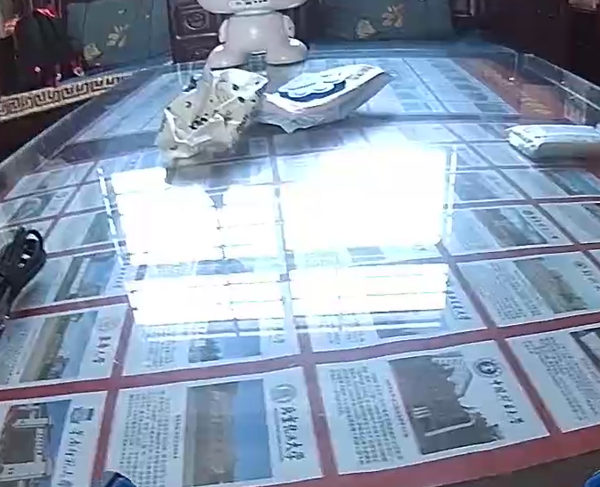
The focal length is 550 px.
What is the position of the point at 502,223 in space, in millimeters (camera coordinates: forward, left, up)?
(401, -154, 18)

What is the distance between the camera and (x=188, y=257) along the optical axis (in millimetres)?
383

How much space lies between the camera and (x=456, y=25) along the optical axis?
2.068 m

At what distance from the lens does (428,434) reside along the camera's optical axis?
225mm

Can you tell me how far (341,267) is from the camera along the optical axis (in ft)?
1.166

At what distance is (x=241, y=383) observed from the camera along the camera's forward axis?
265mm

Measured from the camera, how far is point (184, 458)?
223 millimetres

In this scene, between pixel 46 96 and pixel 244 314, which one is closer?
pixel 244 314

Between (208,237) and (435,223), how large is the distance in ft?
0.557

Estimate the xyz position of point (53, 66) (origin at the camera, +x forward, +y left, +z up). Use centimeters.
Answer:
(182.4, 91.7, 67.8)

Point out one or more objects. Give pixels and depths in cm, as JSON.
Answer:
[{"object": "crumpled cream wrapper", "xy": [209, 116], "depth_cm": 57.5}, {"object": "flat white-and-blue packet", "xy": [329, 93], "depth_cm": 65.3}, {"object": "flat white pack", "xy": [570, 141], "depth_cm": 52.4}]

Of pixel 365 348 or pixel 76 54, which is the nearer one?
pixel 365 348

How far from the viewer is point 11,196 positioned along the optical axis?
555mm

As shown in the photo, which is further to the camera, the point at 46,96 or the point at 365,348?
the point at 46,96

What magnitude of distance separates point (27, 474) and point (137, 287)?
159mm

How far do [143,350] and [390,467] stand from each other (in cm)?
15.4

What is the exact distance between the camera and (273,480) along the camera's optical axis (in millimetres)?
209

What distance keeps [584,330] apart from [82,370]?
283 mm
